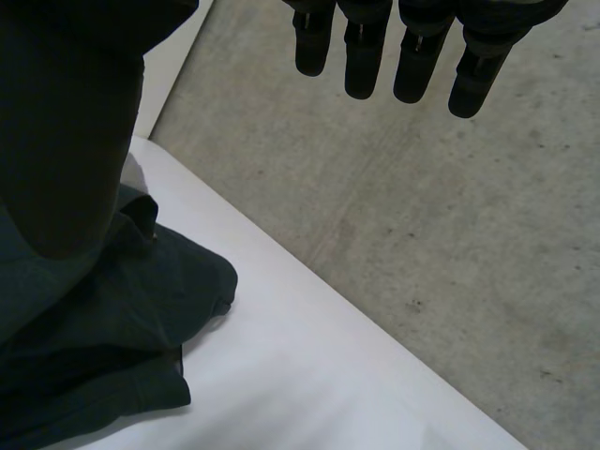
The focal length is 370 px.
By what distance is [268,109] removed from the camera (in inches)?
31.59

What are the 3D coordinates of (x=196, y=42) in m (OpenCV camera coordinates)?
(-0.251, -0.448, 0.918)

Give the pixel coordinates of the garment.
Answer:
(104, 328)

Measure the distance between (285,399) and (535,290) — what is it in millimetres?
424

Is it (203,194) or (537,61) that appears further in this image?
(203,194)

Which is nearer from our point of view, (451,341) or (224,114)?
(451,341)

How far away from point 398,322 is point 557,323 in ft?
0.759

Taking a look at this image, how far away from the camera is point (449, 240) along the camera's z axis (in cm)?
61.1

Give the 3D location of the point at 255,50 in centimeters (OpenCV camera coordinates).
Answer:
(-9.3, -38.7, 82.8)

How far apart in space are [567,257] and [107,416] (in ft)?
1.971

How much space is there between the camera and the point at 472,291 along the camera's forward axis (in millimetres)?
590

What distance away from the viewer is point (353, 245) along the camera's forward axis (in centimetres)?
69.1

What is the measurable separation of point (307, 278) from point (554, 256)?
1.269ft

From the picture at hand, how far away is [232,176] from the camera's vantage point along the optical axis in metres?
0.839

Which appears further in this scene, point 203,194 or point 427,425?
point 203,194

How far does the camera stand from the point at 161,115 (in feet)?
3.158

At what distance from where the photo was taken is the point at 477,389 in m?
0.577

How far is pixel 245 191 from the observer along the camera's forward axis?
32.23 inches
